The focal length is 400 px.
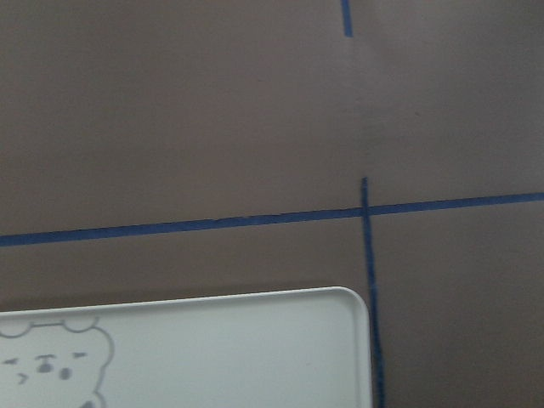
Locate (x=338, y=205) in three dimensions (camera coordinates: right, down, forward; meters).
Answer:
(0.073, -0.001, 0.435)

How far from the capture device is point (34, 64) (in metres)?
0.386

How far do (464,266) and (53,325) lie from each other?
43.6 centimetres

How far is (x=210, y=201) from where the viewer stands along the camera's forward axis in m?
0.406

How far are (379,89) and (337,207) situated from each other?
0.498 ft

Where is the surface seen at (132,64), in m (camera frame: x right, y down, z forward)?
(-0.144, -0.146, 0.406)

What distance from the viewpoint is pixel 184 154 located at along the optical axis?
0.406m

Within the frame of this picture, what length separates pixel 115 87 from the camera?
1.311ft

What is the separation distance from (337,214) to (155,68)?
24.6 cm

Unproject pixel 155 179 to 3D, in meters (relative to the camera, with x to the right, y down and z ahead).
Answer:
(-0.117, -0.027, 0.397)

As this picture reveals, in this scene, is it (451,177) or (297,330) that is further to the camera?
(451,177)

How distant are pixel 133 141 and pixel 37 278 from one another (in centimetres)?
15.5

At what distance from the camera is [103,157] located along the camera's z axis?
389 mm

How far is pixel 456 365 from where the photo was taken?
0.442 meters

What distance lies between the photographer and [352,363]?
16.31 inches

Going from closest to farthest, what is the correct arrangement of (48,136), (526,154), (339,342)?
1. (48,136)
2. (339,342)
3. (526,154)

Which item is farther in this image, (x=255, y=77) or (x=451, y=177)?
(x=451, y=177)

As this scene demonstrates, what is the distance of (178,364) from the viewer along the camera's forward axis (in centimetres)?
37.8

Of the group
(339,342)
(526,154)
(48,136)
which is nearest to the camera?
(48,136)

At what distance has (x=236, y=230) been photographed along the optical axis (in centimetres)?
40.8

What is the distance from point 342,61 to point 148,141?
0.782ft

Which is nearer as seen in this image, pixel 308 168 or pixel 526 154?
pixel 308 168

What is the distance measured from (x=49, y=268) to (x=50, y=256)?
11 mm
